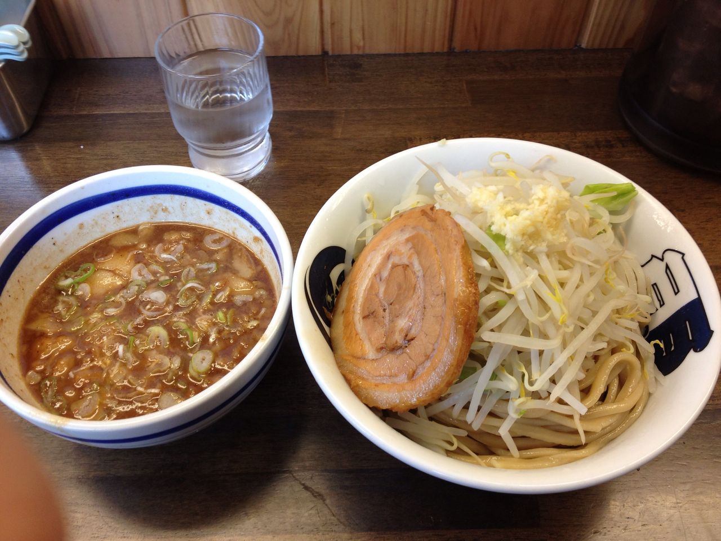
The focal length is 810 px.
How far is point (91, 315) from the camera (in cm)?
39.5
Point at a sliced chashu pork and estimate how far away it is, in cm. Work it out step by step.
Position in the image: (406, 311)
Edge pixels: (382, 407), (434, 208)
Size in the image = sqrt((434 - 382)**2 + (407 - 208)**2) = 206 px
True size ~ 9.1 cm
Depth = focal length * true size / size in the image = 810 * 9.1 / 206 = 35.8 cm
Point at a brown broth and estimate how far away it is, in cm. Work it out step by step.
Position in the image: (144, 320)
Edge pixels: (23, 372), (265, 268)
Size in the image = sqrt((265 - 23)**2 + (372 - 268)**2) = 263 px
True size ~ 12.8 cm
Depth = focal length * true size / size in the image = 810 * 12.8 / 263 = 39.4 cm
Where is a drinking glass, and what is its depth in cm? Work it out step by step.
Position in the image: (218, 91)
Edge pixels: (200, 14), (241, 179)
Size in the image = sqrt((241 - 200)**2 + (179 - 14)**2) = 170 px
True size ~ 10.7 cm
Depth = focal length * true size / size in the image = 810 * 10.7 / 170 = 51.0 cm
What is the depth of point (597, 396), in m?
0.369
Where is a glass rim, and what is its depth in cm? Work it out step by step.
Position in the image: (207, 14)
Edge pixels: (154, 51), (265, 39)
Size in the image = sqrt((265 - 154)**2 + (51 - 39)**2) = 112 px
True size ~ 6.8 cm
Depth = focal length * true size / size in the image = 810 * 6.8 / 112 = 49.2 cm
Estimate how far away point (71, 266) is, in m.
0.417
